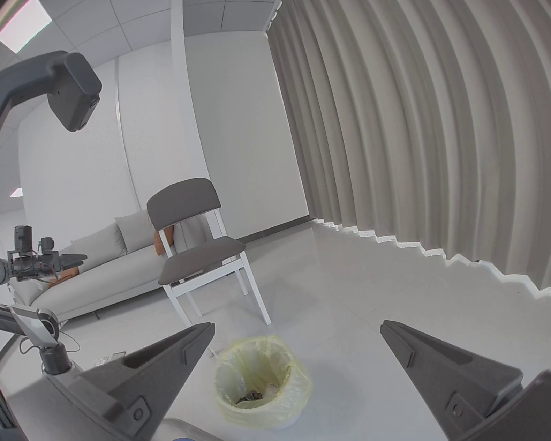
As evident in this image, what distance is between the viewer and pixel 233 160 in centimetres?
217.1

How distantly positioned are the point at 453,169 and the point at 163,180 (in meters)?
2.558

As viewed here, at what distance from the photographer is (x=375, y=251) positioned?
1.229m

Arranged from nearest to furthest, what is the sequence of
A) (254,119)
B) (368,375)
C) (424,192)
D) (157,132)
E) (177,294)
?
(368,375)
(177,294)
(424,192)
(157,132)
(254,119)

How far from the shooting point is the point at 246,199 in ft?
7.458

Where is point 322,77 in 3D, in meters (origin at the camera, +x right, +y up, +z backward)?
(0.410, 1.374, -1.443)

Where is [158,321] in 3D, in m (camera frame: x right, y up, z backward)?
(-0.870, -0.702, -1.076)

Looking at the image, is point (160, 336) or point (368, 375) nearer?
point (368, 375)

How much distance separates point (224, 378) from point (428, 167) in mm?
1361

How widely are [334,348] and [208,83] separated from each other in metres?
2.833

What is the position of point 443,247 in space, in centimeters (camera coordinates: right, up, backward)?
(106.0, -15.4, -84.6)

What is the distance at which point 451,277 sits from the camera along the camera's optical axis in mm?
670

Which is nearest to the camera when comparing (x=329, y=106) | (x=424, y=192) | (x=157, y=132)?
(x=424, y=192)

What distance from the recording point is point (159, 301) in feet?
4.461

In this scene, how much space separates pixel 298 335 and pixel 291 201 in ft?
6.205

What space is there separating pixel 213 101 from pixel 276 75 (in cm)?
95.0

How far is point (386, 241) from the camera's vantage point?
1312mm

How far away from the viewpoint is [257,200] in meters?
2.310

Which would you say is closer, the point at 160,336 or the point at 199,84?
the point at 160,336

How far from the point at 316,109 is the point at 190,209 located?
154.8 cm

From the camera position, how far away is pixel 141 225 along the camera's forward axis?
1644mm

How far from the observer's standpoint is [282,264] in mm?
1468
